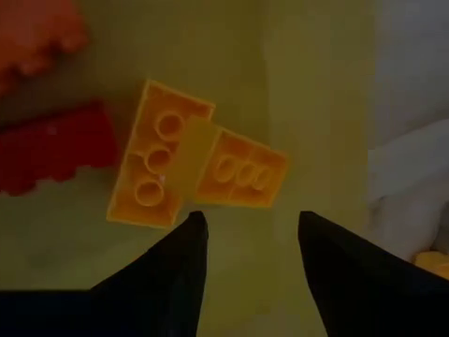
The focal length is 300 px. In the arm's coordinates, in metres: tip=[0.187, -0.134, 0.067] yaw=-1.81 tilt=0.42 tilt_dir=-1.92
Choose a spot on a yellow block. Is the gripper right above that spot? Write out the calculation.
Yellow block: at (226, 171)
Where the gripper would land: (221, 188)
Offset right in the image ≈ 0.003 m
Offset up in the image ≈ 0.008 m
Image right, in the arm's axes = (cos(yaw), sin(yaw)) = (cos(-1.81), sin(-1.81)) = (-0.237, -0.972)
Image up, in the arm's axes = (-sin(yaw), cos(yaw)) = (0.972, -0.237)
Move = offset right × image right + offset up × image up = 0.003 × (-0.237, -0.972) + 0.008 × (0.972, -0.237) = (0.007, -0.005) m
Target = tip + move = (0.187, -0.134) + (0.007, -0.005) = (0.194, -0.139) m
Distance to move = √(0.007² + (-0.005)²) = 0.009 m
Lined up (within 0.02 m)? 0.009 < 0.02, so yes
